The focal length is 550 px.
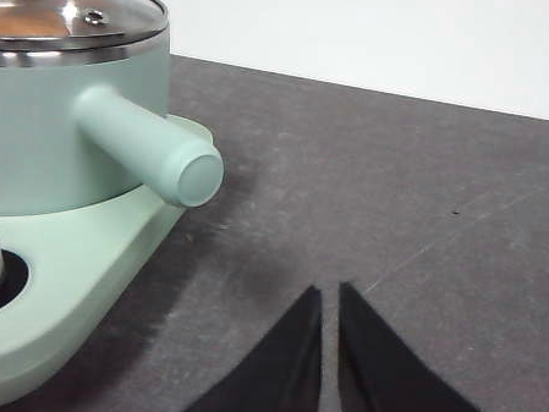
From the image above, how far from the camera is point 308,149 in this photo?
20.60 inches

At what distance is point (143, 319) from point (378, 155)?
29.5cm

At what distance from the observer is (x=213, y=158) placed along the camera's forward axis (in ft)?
0.78

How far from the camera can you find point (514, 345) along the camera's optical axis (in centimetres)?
32.0

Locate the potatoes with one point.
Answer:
(18, 22)

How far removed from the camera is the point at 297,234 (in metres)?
0.40

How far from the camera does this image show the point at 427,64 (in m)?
0.67

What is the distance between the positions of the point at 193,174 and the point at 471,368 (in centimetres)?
18.9

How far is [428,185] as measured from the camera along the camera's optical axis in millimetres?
484

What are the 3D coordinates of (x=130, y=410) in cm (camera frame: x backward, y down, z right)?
(-26.5, 9.2, -6.5)

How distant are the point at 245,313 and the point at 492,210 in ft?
0.81

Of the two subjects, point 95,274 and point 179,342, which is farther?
point 179,342

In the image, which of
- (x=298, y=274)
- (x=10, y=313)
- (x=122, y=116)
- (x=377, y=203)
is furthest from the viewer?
(x=377, y=203)

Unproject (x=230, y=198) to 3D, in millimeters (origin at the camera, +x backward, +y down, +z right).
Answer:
(-433, -6, -34)

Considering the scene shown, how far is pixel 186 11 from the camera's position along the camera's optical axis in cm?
71.1

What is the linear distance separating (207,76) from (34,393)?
1.541ft

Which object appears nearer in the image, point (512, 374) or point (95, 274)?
point (95, 274)

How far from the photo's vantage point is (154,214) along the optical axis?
0.31 meters
